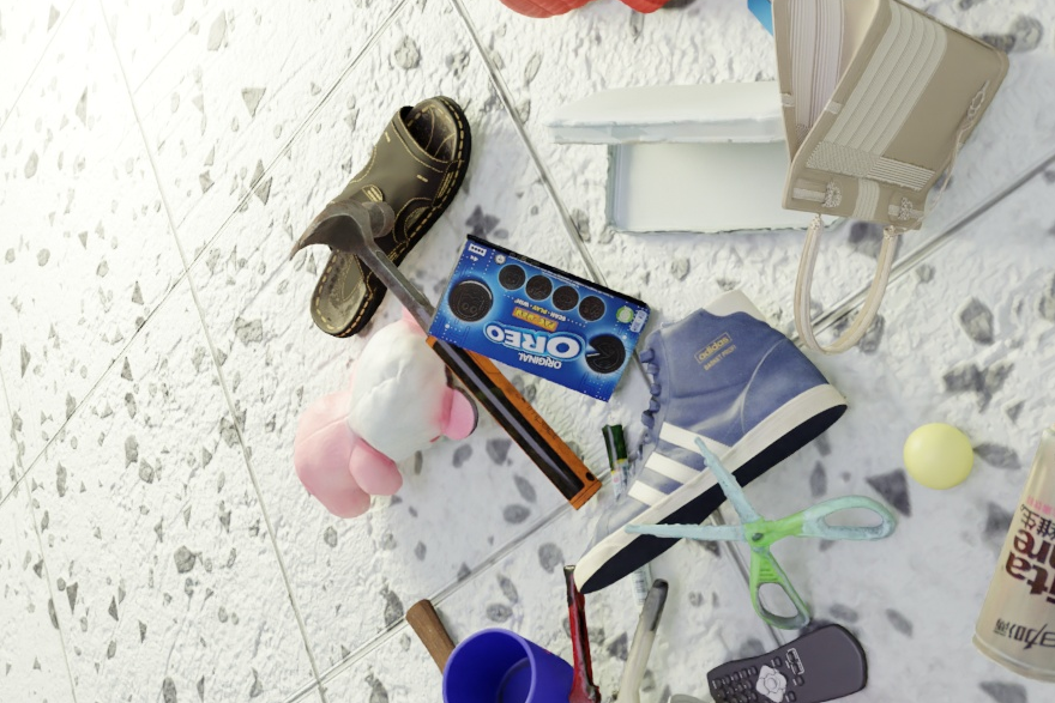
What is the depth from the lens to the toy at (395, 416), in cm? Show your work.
Edges: (299, 482), (446, 367)
Real size across the line of sight ~ 16.6 cm
Apparent size = sqrt((446 - 299)**2 + (482 - 367)**2) = 187 px
Focal length ~ 1100 px
Depth = focal length * real size / apparent size = 1100 * 16.6 / 187 = 97.6 cm
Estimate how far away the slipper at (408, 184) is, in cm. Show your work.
Edges: (459, 105), (312, 319)
Real size across the line of sight ~ 23.7 cm
Apparent size = sqrt((459 - 312)**2 + (319 - 105)**2) = 260 px
Depth = focal length * real size / apparent size = 1100 * 23.7 / 260 = 100.3 cm
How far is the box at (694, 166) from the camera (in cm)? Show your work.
Edges: (550, 136), (783, 126)
Real size across the line of sight ~ 16.5 cm
Apparent size = sqrt((783 - 550)**2 + (136 - 126)**2) = 233 px
Depth = focal length * real size / apparent size = 1100 * 16.5 / 233 = 77.9 cm
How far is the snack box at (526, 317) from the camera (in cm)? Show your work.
Edges: (447, 285), (632, 357)
Real size across the line of sight ~ 14.9 cm
Apparent size = sqrt((632 - 447)**2 + (357 - 285)**2) = 199 px
Depth = focal length * real size / apparent size = 1100 * 14.9 / 199 = 82.4 cm
